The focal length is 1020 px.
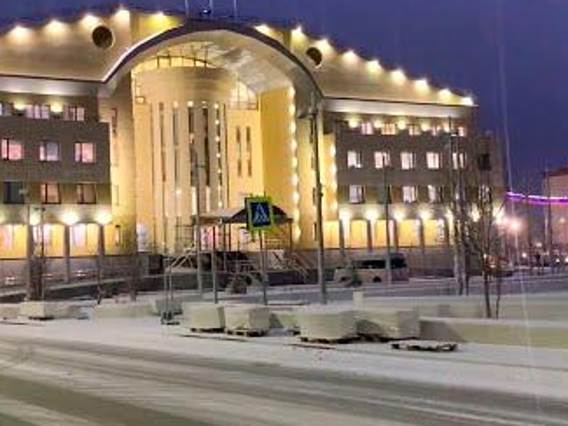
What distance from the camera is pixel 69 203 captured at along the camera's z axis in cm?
7892

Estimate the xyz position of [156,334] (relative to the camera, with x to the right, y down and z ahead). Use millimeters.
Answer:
(-3797, 3612, 30138)

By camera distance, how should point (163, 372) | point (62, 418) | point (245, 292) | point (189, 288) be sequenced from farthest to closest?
point (189, 288), point (245, 292), point (163, 372), point (62, 418)

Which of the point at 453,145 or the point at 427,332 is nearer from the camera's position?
the point at 427,332

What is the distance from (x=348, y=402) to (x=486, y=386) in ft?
8.52

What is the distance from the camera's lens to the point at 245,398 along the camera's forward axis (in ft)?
47.8

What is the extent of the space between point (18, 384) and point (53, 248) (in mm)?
62774

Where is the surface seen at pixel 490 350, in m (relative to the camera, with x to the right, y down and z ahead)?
(4.10, 2.73, 20.48)

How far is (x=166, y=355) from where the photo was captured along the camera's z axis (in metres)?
23.3

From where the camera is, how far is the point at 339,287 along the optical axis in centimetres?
6186

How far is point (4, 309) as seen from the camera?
45.4 m

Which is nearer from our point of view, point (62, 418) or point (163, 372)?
point (62, 418)

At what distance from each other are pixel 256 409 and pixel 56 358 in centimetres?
1061

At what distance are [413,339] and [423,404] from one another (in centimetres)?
891

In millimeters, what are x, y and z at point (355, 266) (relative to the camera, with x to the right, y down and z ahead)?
(5096, 3804, 72902)

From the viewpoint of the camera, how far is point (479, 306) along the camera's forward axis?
2979cm

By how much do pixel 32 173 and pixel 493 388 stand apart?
66003mm

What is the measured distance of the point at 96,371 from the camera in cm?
1961

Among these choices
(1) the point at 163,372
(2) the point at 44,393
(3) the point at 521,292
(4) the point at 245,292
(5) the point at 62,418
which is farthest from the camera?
(4) the point at 245,292

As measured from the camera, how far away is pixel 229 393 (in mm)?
15299

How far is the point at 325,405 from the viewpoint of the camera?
13572 mm

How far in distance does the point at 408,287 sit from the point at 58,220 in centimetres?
3360

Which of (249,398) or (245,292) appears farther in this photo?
(245,292)
